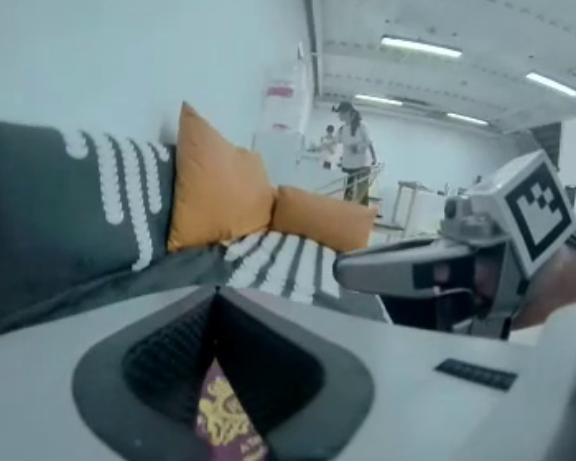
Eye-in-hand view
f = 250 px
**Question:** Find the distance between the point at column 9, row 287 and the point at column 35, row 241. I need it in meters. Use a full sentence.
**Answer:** The point at column 9, row 287 and the point at column 35, row 241 sit about 0.077 m from each other.

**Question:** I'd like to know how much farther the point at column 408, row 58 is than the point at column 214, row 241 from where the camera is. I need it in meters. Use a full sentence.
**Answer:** Relative to the point at column 214, row 241, the point at column 408, row 58 is further back by 2.966 m.

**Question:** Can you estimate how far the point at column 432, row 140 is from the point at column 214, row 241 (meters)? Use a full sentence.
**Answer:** The distance from the point at column 214, row 241 to the point at column 432, row 140 is 7.340 m.

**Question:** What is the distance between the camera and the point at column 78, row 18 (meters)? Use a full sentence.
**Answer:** The depth of the point at column 78, row 18 is 0.226 m.

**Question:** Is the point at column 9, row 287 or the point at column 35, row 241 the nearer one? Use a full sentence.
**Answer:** Measured from the camera, the closer of the point at column 9, row 287 and the point at column 35, row 241 is the point at column 9, row 287.

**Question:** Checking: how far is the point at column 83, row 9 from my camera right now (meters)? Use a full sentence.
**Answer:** Measured from the camera, the point at column 83, row 9 is 0.225 m away.

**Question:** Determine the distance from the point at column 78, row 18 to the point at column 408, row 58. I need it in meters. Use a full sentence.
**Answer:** The segment joining the point at column 78, row 18 and the point at column 408, row 58 has a length of 4.967 m.

